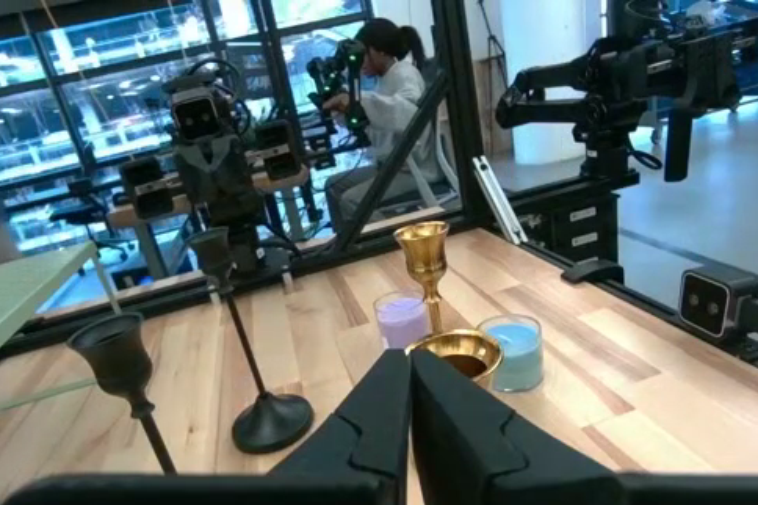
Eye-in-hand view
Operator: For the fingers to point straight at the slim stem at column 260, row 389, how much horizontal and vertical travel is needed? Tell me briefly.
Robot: Jog 9 cm left and 16 cm down.
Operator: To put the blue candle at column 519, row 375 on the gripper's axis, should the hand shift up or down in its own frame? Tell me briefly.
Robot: Move down.
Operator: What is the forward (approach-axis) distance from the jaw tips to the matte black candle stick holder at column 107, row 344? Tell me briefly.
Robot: Approx. 9 cm.
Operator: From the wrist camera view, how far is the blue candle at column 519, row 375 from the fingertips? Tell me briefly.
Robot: It's 31 cm.
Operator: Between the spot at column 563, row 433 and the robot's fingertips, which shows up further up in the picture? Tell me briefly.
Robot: The robot's fingertips are further up in the picture.
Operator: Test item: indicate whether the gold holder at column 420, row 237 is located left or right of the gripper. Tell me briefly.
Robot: Right!
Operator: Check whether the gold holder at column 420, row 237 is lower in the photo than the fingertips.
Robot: No.
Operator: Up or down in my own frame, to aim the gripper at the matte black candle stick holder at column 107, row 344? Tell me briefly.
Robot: It's down.
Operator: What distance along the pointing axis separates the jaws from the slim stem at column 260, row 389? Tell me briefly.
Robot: 26 cm in the pointing direction.
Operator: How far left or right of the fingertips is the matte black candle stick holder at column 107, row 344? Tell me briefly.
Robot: 12 cm left, more or less.
